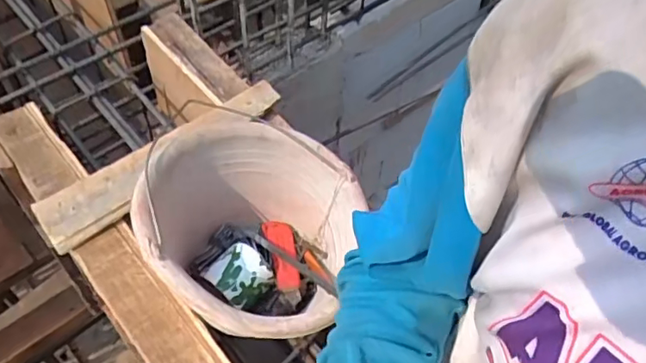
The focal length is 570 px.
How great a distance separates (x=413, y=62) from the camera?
163.2cm

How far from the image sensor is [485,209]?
10.88 inches

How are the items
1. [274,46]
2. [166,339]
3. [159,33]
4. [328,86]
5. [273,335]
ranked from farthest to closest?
[328,86]
[274,46]
[159,33]
[166,339]
[273,335]

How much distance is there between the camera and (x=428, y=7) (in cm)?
161.6

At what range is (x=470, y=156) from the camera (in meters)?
0.276

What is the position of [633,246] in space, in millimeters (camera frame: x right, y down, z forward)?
(121, 25, 222)

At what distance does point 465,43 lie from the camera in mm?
1748

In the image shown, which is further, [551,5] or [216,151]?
[216,151]

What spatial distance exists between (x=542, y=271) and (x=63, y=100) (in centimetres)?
90.1

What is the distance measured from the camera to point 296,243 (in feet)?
2.475

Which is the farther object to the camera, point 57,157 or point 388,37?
point 388,37

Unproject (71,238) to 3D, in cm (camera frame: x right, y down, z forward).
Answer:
(-31.3, 7.1, 71.0)

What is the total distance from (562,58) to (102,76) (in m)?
1.051

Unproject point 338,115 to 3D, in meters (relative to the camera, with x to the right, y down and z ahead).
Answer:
(0.042, -0.185, 1.598)

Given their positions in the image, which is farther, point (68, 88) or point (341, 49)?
point (341, 49)

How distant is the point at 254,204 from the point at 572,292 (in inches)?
21.15

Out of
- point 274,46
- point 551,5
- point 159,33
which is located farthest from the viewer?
point 274,46

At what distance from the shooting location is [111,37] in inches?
44.13

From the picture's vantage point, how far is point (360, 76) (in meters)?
1.542

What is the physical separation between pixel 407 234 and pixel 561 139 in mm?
156

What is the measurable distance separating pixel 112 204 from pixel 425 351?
1.617ft

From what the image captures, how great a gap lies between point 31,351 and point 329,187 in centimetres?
72.3

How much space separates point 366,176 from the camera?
2085mm
